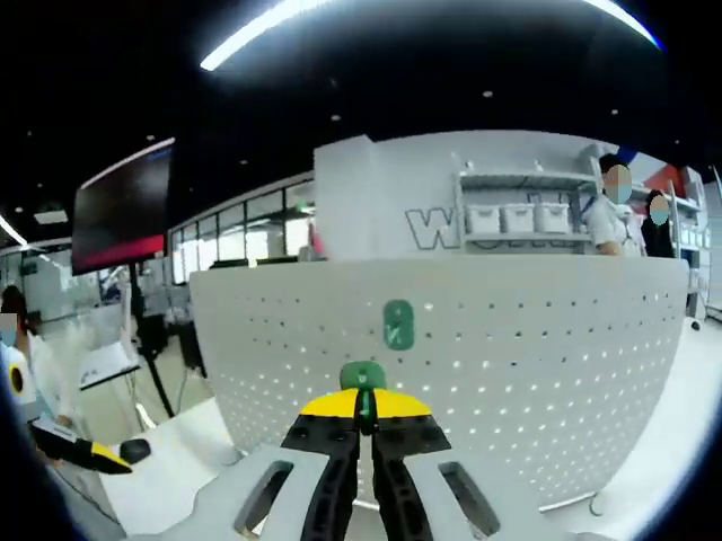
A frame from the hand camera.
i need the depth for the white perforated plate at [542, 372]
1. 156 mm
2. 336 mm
1.
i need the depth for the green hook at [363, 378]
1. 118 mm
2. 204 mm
1.
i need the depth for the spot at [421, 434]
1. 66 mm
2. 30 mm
1.
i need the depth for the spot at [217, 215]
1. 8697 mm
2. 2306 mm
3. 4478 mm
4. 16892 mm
3.
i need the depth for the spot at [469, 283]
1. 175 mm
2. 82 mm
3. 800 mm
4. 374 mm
1.
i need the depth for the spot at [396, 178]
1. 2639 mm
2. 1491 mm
1.
